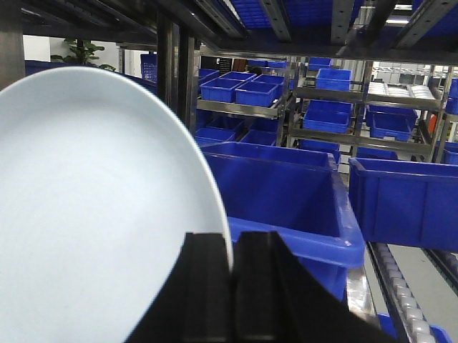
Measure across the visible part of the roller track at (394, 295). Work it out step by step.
Physical span ≈ 4.5 cm
Edges: (384, 300), (409, 289)
Span in pixels = sqrt((409 - 384)^2 + (300 - 289)^2) = 27 px
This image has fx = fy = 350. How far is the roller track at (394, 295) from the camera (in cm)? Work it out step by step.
Depth = focal length * physical span / span in pixels = 350 * 4.5 / 27 = 58.3 cm
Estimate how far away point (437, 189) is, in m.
0.766
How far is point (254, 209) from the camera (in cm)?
74.6
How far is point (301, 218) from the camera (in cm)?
70.5
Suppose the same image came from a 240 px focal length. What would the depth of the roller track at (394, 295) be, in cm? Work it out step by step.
Depth = focal length * physical span / span in pixels = 240 * 4.5 / 27 = 40.0 cm
